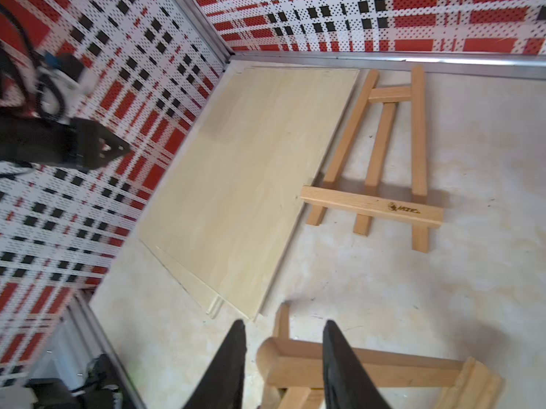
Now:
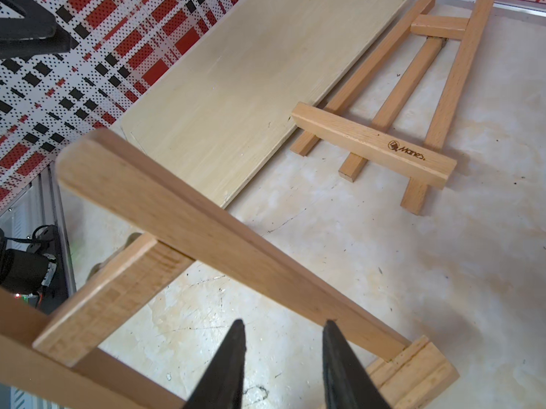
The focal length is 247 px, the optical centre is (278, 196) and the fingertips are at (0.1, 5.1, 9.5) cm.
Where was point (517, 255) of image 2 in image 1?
[511, 263]
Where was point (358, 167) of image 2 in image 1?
[368, 224]
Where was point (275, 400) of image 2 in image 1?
out of view
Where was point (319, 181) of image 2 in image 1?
[338, 243]
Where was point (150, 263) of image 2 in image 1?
[306, 407]
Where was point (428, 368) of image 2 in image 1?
[482, 383]
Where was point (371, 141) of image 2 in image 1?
[373, 206]
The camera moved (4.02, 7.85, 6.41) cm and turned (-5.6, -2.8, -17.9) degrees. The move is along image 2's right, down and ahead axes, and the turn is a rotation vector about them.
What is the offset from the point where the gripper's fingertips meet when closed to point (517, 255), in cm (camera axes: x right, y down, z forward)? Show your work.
Same point in image 1: (511, 263)
Lens distortion: small
Corrected for the turn = (511, 263) rotated by (5.6, 2.8, 17.9) degrees = (497, 311)
Disparity in y = 311 - 255 = 56 px
Pixels from centre = 311 - 196 = 115 px
Depth = (focal length · move down - pixels from centre · move ahead) / disparity = (247 · 7.85 - 115 · 6.41) / 56 = (1938.95 - 737.15) / 56 = 1201.8 / 56 = 21.5 cm
Right of the camera ≈ 20.9 cm
Down from the camera ≈ 4.8 cm
Offset = (right, down, depth) - fingertips = (20.9, 4.8, 21.5) - (0.1, 5.1, 9.5) = (20.8, -0.3, 12.0) cm
Is that point where the fingertips would close? no
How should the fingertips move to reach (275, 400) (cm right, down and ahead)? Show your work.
Same point in image 1: out of view, so can't triangulate
Estimated depth ≈ 24.4 cm
Right of the camera ≈ -0.3 cm
Down from the camera ≈ 18.9 cm
Offset = (right, down, depth) - fingertips = (-0.3, 18.9, 24.4) - (0.1, 5.1, 9.5) = (-0.4, 13.8, 14.9) cm
Is that point where the fingertips would close? no
